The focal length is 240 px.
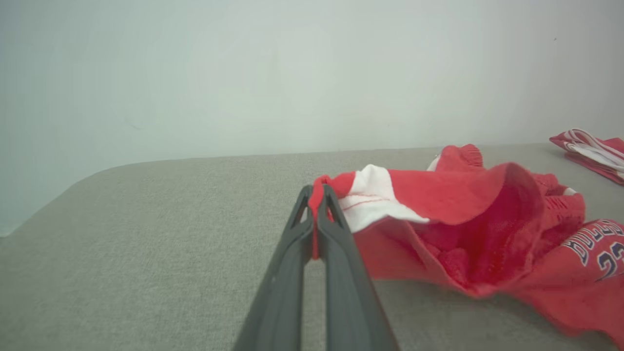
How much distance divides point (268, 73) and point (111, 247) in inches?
15.99

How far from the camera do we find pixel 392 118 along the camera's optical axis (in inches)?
22.00

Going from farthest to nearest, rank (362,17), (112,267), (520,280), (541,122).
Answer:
(541,122) > (362,17) > (112,267) > (520,280)

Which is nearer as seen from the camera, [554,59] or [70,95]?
[70,95]

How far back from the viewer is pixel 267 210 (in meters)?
0.260

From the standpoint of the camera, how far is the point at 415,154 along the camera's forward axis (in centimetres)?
40.5

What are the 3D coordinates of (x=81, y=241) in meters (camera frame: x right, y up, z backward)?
(-0.238, -0.057, -0.231)

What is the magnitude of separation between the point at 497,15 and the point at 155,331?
2.469 feet

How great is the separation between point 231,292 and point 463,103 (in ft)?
2.097

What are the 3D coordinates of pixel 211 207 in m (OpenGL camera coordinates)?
(-0.115, -0.024, -0.269)

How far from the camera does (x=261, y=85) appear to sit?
19.31 inches

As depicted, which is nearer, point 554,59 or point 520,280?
point 520,280

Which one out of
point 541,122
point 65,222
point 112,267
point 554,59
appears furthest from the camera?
point 541,122

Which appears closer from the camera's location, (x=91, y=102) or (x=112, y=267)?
(x=112, y=267)

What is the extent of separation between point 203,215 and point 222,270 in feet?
0.269

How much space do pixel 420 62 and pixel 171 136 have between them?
0.574 metres

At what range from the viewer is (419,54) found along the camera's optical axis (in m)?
0.494

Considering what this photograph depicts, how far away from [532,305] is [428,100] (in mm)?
490

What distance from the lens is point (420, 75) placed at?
51.6cm

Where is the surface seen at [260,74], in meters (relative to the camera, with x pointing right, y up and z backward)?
(-0.106, 0.231, -0.481)

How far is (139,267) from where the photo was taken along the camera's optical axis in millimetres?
201

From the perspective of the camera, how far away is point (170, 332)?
0.521 feet

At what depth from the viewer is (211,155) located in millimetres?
553
